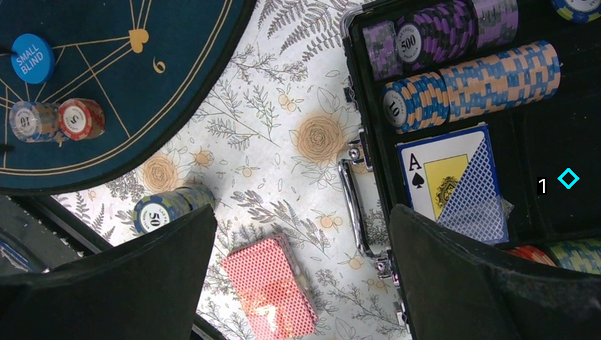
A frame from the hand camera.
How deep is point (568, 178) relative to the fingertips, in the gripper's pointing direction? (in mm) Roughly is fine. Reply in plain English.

Measured along the approach axis, the fingertips are short of point (568, 178) by 62 mm.

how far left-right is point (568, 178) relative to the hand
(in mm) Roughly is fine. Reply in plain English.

The left/right displacement of point (568, 178) relative to the tool tip is 199 mm right.

